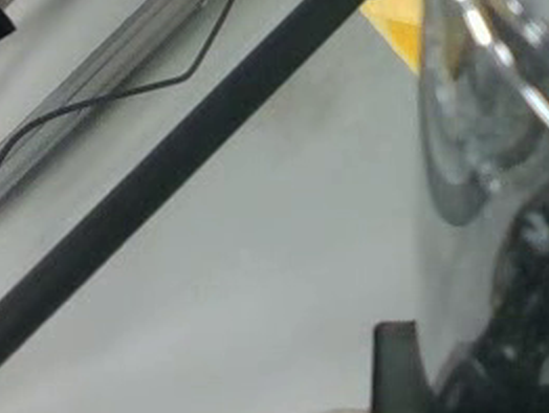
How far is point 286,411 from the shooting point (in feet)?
3.662

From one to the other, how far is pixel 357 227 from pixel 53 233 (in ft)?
1.936

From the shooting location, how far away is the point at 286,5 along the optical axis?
1681mm

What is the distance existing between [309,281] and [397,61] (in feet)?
0.975

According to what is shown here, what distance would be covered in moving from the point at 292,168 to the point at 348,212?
14.0 cm

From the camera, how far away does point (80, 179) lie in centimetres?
175.3

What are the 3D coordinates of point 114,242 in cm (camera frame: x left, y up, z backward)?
(7.1, -1.6, -57.5)

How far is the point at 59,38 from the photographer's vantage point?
2.235 metres

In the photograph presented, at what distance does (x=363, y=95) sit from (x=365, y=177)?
0.455ft

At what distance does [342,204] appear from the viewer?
126.6cm

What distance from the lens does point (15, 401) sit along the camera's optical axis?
1.419m

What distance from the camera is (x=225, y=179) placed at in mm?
1444

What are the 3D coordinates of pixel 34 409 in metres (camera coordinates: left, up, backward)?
(0.251, -0.214, -1.384)

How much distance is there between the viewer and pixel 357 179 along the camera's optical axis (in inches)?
50.28

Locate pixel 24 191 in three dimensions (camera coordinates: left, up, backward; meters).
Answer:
(0.351, 0.022, -1.838)

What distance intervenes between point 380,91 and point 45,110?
2.715 feet

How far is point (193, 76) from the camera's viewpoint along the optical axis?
1738mm
